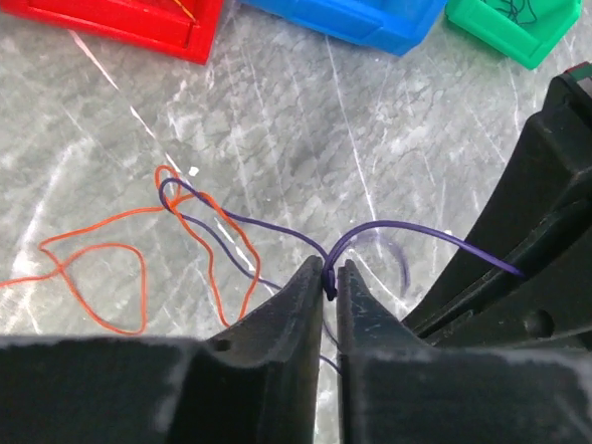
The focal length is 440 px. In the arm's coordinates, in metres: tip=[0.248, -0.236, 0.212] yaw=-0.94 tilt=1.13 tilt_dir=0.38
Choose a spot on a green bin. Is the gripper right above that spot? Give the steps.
Green bin: pixel (527, 36)
Going straight down, the gripper lands at: (216, 279)
Error right in the picture ≈ 0.286 m
Error up in the picture ≈ 0.254 m
Picture right, in the arm's axes = (cos(yaw), sin(yaw)) = (cos(-0.94), sin(-0.94)) = (0.590, -0.808)
Picture up, in the arm's axes = (-sin(yaw), cos(yaw)) = (0.808, 0.590)
Move = error right * picture right + error up * picture up = 0.286 * (0.590, -0.808) + 0.254 * (0.808, 0.590) = (0.374, -0.081) m
Goal = tip + move = (0.248, -0.236) + (0.374, -0.081) = (0.622, -0.317) m
Length of the move = sqrt(0.374^2 + (-0.081)^2) = 0.383 m
Lined up (within 0.02 m)? 0.383 >= 0.02, so no
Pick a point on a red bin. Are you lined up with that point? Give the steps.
Red bin: pixel (85, 4)
Going straight down, the gripper lands at: (216, 279)
Error right in the picture ≈ -0.098 m
Error up in the picture ≈ 0.163 m
Picture right, in the arm's axes = (cos(yaw), sin(yaw)) = (cos(-0.94), sin(-0.94)) = (0.590, -0.808)
Picture up, in the arm's axes = (-sin(yaw), cos(yaw)) = (0.808, 0.590)
Move = error right * picture right + error up * picture up = -0.098 * (0.590, -0.808) + 0.163 * (0.808, 0.590) = (0.074, 0.175) m
Goal = tip + move = (0.248, -0.236) + (0.074, 0.175) = (0.322, -0.061) m
Length of the move = sqrt(0.074^2 + 0.175^2) = 0.190 m
Lined up (within 0.02 m)? 0.190 >= 0.02, so no
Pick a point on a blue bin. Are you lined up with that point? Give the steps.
Blue bin: pixel (384, 21)
Going straight down, the gripper lands at: (216, 279)
Error right in the picture ≈ 0.107 m
Error up in the picture ≈ 0.207 m
Picture right, in the arm's axes = (cos(yaw), sin(yaw)) = (cos(-0.94), sin(-0.94)) = (0.590, -0.808)
Picture up, in the arm's axes = (-sin(yaw), cos(yaw)) = (0.808, 0.590)
Move = error right * picture right + error up * picture up = 0.107 * (0.590, -0.808) + 0.207 * (0.808, 0.590) = (0.230, 0.036) m
Goal = tip + move = (0.248, -0.236) + (0.230, 0.036) = (0.478, -0.200) m
Length of the move = sqrt(0.230^2 + 0.036^2) = 0.233 m
Lined up (within 0.02 m)? 0.233 >= 0.02, so no
